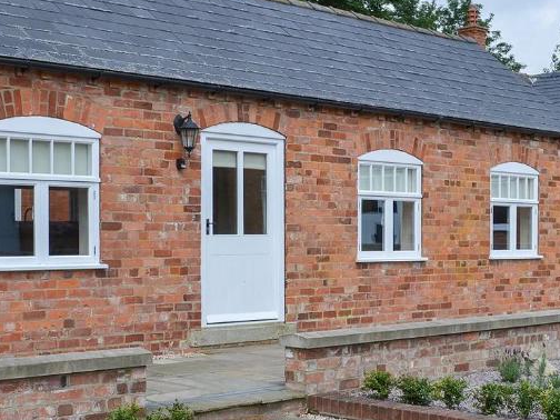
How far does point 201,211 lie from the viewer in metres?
11.9

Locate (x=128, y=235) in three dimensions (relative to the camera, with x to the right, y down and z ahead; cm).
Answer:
(-172, 28, 1114)

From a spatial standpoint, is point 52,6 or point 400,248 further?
point 400,248

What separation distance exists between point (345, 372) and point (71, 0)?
6.06m

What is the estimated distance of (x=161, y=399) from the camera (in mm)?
7979

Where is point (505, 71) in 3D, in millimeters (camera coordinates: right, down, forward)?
(4223, -2588, 18926)

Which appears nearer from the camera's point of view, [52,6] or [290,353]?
[290,353]

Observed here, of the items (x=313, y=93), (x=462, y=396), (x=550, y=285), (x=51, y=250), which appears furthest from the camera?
(x=550, y=285)

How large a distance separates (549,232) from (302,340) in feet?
32.7

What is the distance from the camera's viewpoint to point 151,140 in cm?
1137

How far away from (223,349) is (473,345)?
3.20 meters

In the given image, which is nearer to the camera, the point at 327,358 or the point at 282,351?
the point at 327,358

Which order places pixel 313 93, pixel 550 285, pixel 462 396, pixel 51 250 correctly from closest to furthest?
1. pixel 462 396
2. pixel 51 250
3. pixel 313 93
4. pixel 550 285

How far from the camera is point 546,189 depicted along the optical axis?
1721 centimetres

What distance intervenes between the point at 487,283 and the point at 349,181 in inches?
144

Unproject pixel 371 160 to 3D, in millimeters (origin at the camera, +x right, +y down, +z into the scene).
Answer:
(1276, -684, 13908)

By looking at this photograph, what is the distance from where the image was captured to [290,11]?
15554 millimetres

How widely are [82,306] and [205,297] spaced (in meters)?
1.76

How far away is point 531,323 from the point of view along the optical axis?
10.8m

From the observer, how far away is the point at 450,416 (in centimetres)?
768

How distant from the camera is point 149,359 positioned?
7.23 meters

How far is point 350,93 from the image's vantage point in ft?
44.7

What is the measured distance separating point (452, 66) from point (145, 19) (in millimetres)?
6761
